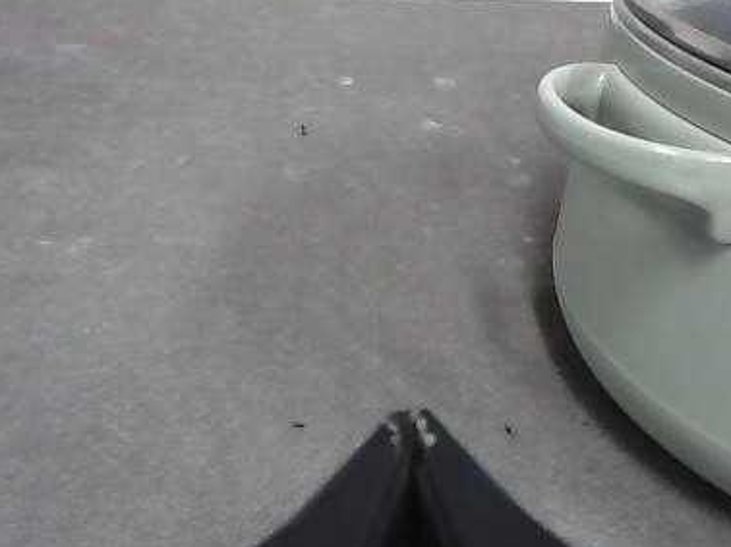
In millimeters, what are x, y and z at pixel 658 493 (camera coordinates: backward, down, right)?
(-280, 71, 94)

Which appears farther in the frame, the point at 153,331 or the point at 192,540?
the point at 153,331

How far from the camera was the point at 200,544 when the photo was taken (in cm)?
26.2

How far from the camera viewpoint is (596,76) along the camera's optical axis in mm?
266

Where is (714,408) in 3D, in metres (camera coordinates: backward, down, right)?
(-0.247, 0.039, 0.100)

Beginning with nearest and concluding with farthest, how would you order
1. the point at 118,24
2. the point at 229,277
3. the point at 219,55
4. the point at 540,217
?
the point at 229,277 → the point at 540,217 → the point at 219,55 → the point at 118,24

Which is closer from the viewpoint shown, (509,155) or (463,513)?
(463,513)

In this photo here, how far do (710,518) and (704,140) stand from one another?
12.3 centimetres

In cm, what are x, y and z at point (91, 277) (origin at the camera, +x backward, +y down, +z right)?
(-37.8, 0.2, -11.5)

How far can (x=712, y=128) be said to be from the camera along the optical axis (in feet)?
0.729

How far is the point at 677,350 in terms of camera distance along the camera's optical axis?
0.826 ft

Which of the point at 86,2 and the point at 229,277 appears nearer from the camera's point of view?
the point at 229,277

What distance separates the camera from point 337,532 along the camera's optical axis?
9.3cm

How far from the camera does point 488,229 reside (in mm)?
420

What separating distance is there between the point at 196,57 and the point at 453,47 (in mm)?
185

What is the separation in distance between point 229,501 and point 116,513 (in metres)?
0.033

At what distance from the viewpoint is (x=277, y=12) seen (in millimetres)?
701

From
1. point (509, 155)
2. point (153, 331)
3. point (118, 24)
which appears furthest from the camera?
point (118, 24)

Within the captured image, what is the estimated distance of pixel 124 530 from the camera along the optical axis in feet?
0.871

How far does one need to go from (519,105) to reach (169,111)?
216 mm

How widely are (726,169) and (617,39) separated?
2.83 inches

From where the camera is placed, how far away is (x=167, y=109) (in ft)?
1.744

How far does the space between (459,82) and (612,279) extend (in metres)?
0.339
